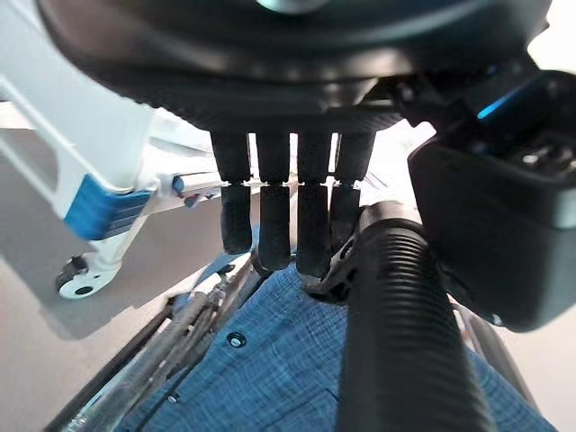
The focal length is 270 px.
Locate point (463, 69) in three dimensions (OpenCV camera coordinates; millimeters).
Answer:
(38, -37, 65)

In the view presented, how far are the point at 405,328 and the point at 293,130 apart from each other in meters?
0.07

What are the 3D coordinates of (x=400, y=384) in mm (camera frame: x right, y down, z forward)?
(20, 32, 56)

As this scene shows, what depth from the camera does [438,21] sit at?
58mm

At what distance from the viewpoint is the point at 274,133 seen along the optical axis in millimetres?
100

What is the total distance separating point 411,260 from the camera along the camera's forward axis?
84mm

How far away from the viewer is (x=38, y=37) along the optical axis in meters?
0.24

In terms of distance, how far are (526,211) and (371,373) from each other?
0.168 feet

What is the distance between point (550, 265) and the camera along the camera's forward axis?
0.07 metres

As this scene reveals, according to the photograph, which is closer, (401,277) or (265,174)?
(401,277)

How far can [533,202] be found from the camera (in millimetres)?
61

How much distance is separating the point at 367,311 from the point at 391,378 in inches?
0.75

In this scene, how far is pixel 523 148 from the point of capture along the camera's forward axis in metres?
0.07

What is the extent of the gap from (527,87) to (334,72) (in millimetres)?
45

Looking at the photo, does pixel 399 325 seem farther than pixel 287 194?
No

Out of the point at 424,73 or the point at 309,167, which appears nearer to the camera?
the point at 424,73

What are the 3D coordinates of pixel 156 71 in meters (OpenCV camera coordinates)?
(-0.033, -0.036, 0.063)

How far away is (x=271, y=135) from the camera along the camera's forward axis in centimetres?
10.3

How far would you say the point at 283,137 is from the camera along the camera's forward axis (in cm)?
10.7

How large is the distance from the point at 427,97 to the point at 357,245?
55 millimetres
